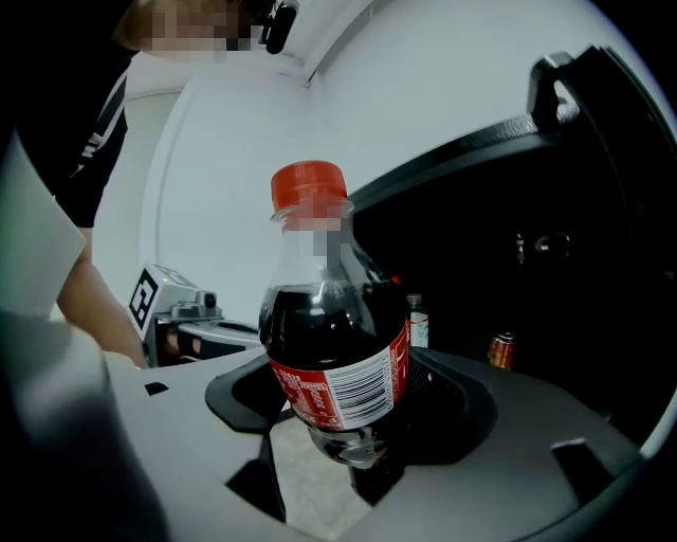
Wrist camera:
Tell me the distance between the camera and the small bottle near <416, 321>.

About 358 mm.

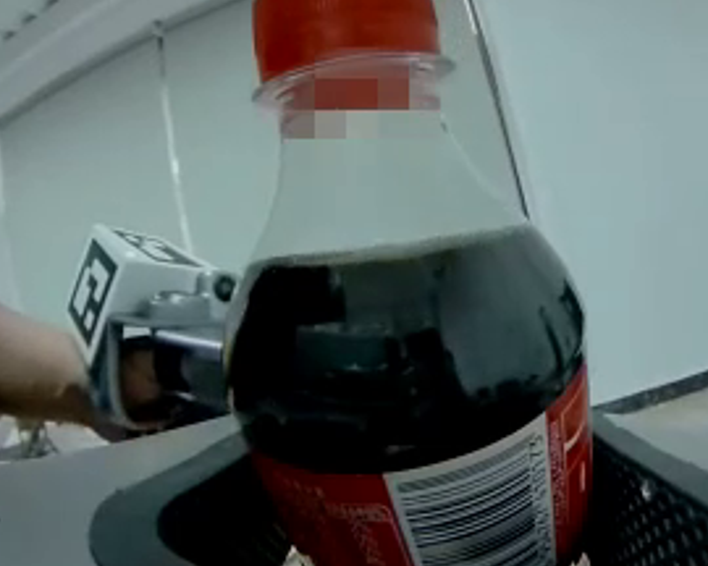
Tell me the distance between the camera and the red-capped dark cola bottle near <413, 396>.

About 55 mm.

